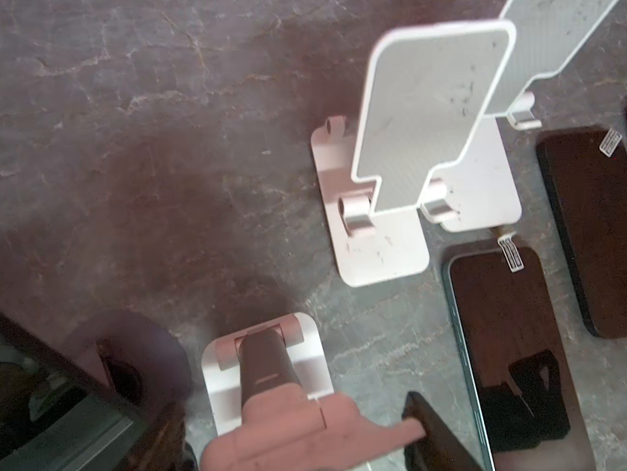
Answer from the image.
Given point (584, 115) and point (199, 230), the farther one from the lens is point (584, 115).
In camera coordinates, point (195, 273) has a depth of 20.8 centimetres.
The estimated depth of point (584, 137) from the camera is 27.7 centimetres.
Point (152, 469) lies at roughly 7.2 centimetres from the camera.
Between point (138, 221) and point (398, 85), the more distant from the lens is point (138, 221).
